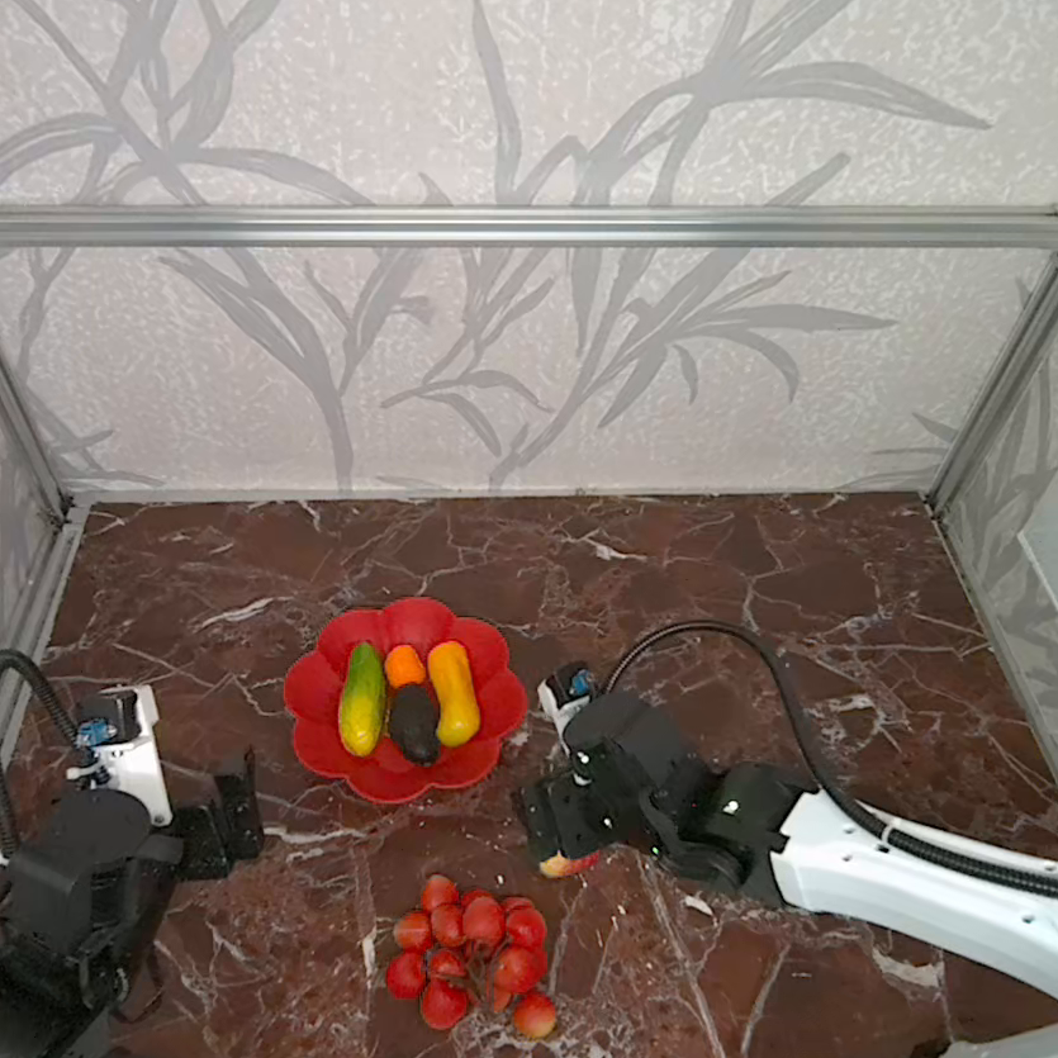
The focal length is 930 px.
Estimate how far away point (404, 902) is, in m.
0.90
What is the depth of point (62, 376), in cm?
112.7
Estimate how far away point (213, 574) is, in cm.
115.7
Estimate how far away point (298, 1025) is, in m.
0.82
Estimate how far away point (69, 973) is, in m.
0.50
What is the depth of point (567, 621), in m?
1.11
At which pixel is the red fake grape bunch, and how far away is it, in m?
(461, 950), 0.838 m
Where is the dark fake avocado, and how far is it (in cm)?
(414, 713), 97.8 cm
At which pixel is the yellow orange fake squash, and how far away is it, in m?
(460, 719), 0.980 m
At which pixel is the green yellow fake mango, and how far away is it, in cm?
(361, 692), 99.7 cm
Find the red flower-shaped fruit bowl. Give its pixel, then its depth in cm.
(312, 692), 101.4 cm
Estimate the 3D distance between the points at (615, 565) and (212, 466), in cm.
54.7
